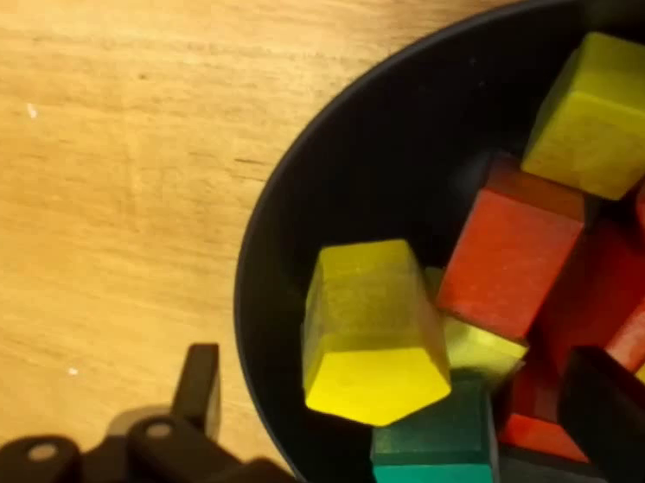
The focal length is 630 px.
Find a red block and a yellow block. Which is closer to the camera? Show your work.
Red block: at (524, 225), depth ≈ 16.1 cm
Yellow block: at (623, 100), depth ≈ 13.8 cm
Compare the depths: 13.8 < 16.1
Closer: yellow block
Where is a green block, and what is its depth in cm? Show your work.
Location: (436, 450)
Edge pixels: (373, 443), (493, 437)
Size in the image = √((493 − 373)² + (443 − 437)²) = 120 px
Real size ≈ 3.3 cm
Depth = focal length × real size ÷ size in the image = 630 × 3.3 ÷ 120 = 17.3 cm
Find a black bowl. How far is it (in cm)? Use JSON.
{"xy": [373, 180], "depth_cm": 18.7}
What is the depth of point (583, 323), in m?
0.178
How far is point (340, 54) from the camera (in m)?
0.195
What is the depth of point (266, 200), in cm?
15.2
